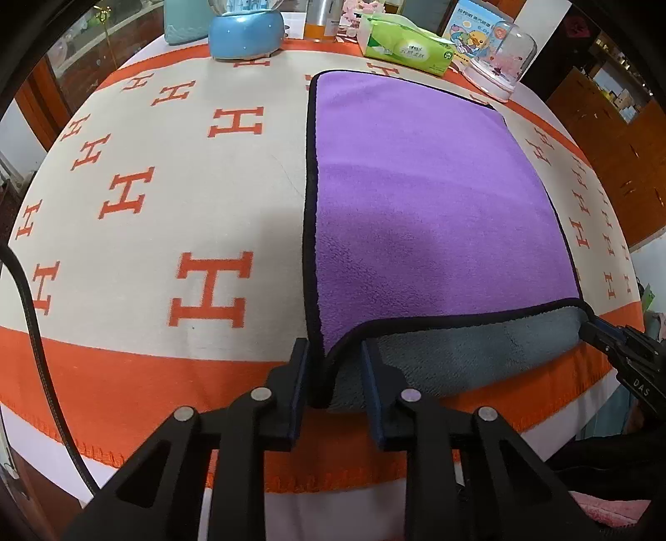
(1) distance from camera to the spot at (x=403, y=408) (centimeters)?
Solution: Somewhere near 7.1 cm.
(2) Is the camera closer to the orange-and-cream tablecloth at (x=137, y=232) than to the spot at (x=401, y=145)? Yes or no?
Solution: Yes
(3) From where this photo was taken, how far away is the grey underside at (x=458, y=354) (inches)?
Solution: Roughly 5.2 in.
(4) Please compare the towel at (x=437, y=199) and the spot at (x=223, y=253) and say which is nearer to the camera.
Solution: The spot at (x=223, y=253) is closer.
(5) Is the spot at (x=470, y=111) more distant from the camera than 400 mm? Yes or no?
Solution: No
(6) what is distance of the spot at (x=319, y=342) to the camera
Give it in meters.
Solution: The camera is 0.128 m from the spot at (x=319, y=342).
